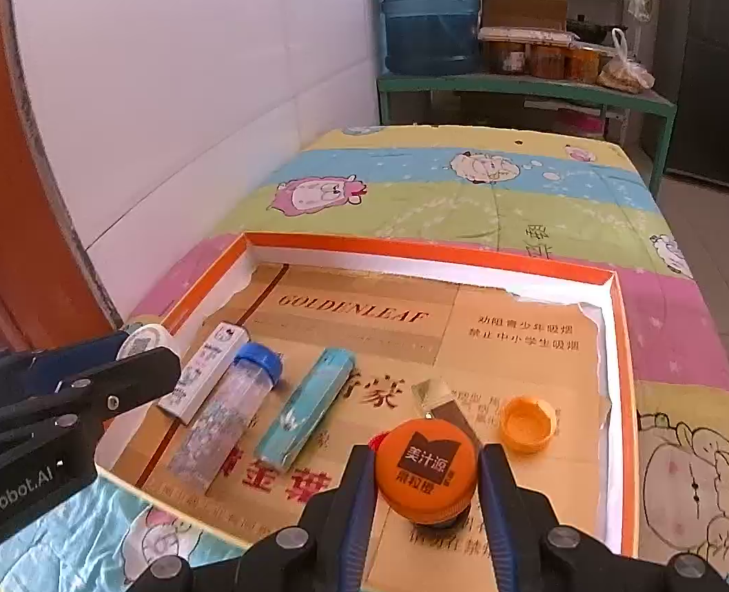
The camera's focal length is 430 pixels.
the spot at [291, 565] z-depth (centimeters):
6.9
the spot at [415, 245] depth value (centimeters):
30.8
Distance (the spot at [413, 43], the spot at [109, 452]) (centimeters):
115.1
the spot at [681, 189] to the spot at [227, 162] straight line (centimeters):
202.7
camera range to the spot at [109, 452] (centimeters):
22.4
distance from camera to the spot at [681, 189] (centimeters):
157.8
